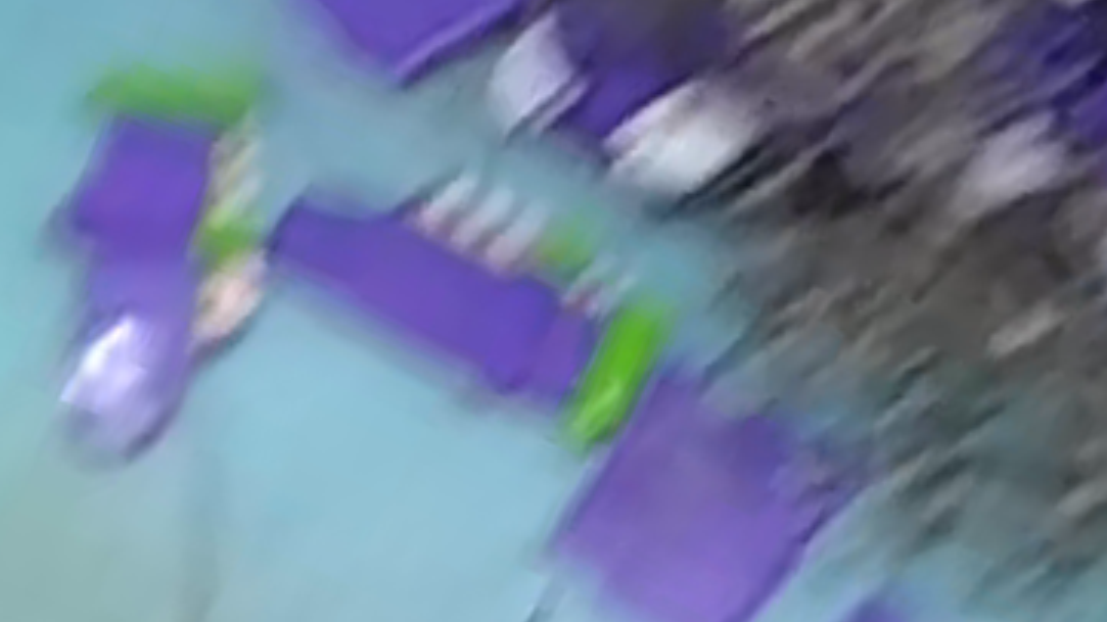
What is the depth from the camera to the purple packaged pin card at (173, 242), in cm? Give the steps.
Opposite edges: (132, 68), (142, 453)
Physical size across the line of sight ≈ 8.9 cm
Apparent size = sqrt((142 - 132)^2 + (453 - 68)^2) = 385 px
Focal length ≈ 2230 px
Depth = focal length * physical size / apparent size = 2230 * 8.9 / 385 = 51.6 cm
